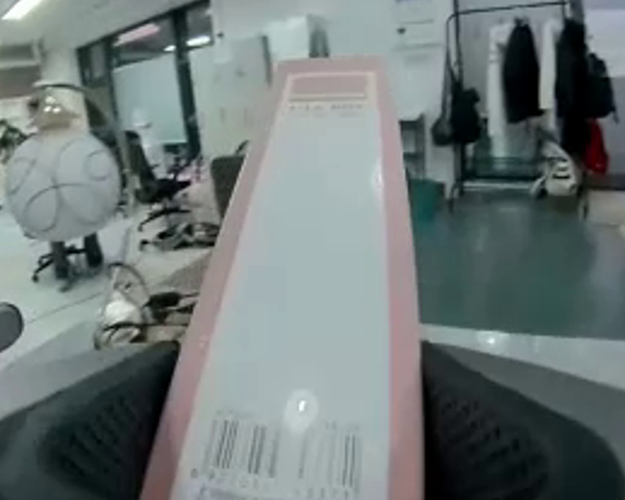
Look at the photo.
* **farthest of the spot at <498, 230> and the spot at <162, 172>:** The spot at <162, 172>
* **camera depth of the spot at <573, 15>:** 2.17m
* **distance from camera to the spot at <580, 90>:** 2.06m
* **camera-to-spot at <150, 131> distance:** 4.28m
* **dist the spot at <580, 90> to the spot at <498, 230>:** 1.16m
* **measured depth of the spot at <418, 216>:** 2.75m
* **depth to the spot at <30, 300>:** 2.54m
